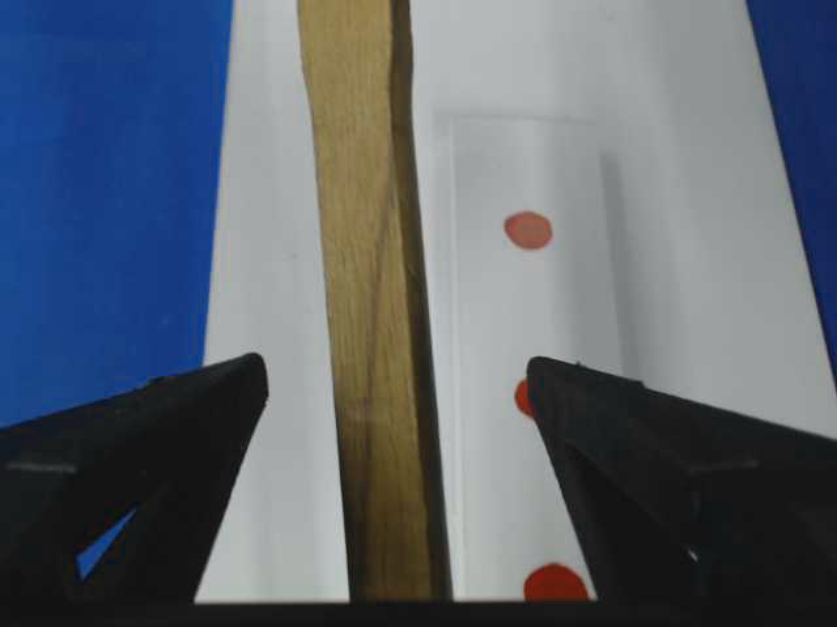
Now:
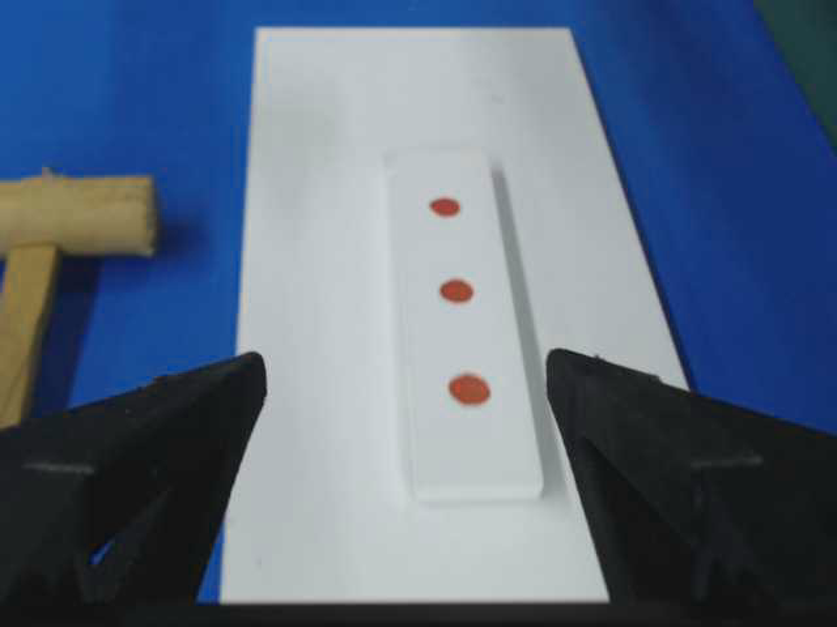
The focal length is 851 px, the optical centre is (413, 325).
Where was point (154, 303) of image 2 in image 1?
[51, 401]
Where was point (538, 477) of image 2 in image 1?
out of view
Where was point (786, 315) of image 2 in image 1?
out of view
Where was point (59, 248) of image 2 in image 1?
out of view
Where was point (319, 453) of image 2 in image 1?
out of view
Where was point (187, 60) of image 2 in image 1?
out of view
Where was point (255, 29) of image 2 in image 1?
out of view
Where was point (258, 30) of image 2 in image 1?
out of view
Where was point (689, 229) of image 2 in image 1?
out of view
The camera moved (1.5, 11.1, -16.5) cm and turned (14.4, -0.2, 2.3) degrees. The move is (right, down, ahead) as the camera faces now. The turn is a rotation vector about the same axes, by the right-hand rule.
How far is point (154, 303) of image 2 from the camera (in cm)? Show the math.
Same point in image 1: (51, 401)
Lens distortion: small
With the camera's turn undone = (51, 401) rotated by (-14.4, 0.2, -2.3) degrees = (41, 642)
Parallax in y = 642 - 303 = 339 px
Pixels from centre = 642 - 325 = 317 px
Depth = (focal length × move down - pixels from centre × move ahead) / parallax = (851 × 11.1 - 317 × (-16.5)) / 339 = (9446.1 - (-5230.5)) / 339 = 14676.6 / 339 = 43.3 cm
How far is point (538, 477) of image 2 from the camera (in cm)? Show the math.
Same point in image 1: out of view, so can't triangulate
Depth ≈ 36.0 cm
